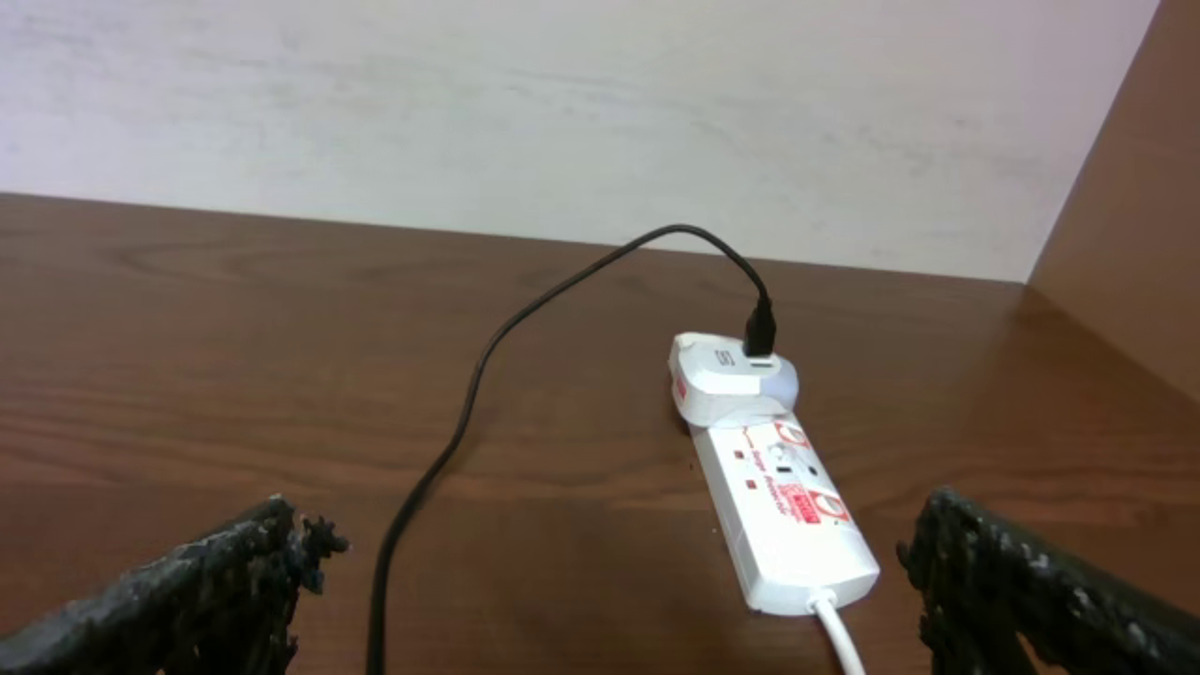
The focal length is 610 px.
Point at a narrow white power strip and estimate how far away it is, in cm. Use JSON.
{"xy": [807, 565], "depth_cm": 27.3}
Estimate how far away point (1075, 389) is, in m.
0.480
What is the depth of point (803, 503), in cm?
30.2
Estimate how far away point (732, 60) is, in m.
0.544
